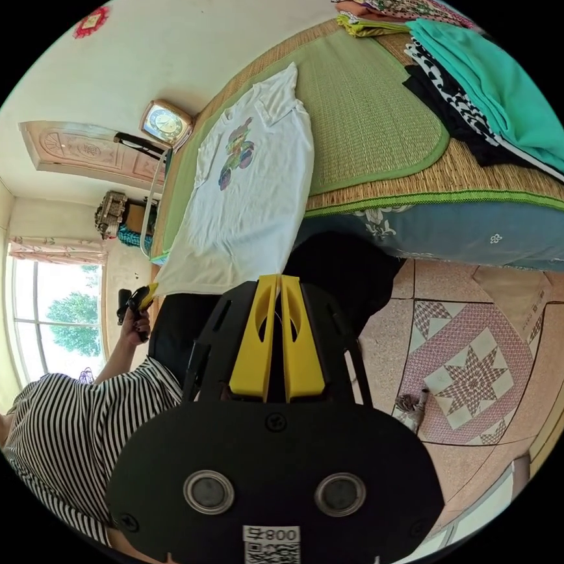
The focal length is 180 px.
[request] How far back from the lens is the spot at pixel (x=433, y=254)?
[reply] 30.7 cm.
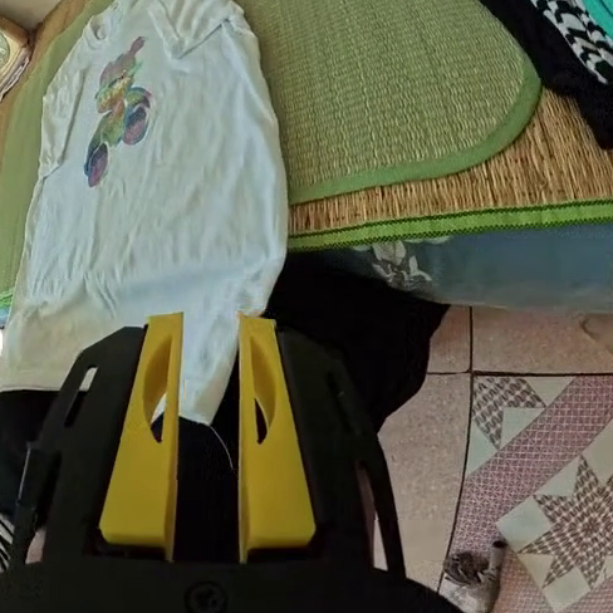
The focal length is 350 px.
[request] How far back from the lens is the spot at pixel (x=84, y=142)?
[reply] 51.8 cm.
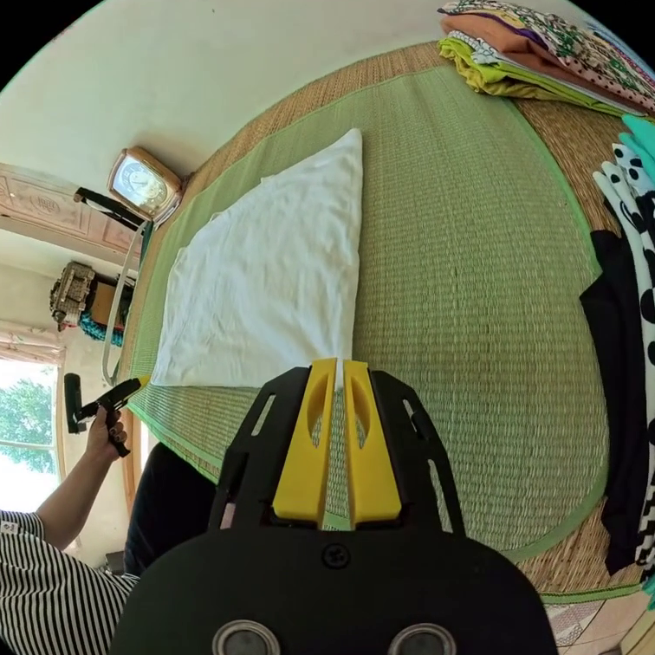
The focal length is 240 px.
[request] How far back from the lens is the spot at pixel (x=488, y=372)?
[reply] 17.7 cm.
